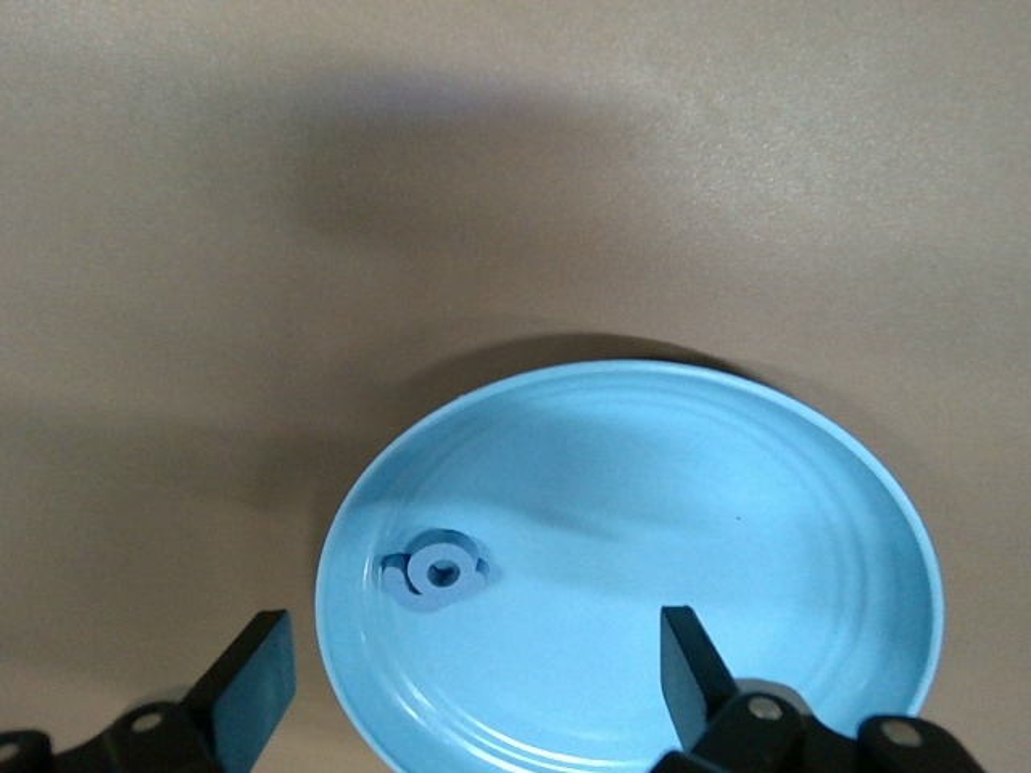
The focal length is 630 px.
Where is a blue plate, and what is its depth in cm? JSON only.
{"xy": [621, 490], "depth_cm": 20.3}
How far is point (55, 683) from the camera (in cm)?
26.1
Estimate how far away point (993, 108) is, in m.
0.159
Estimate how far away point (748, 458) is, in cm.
19.4
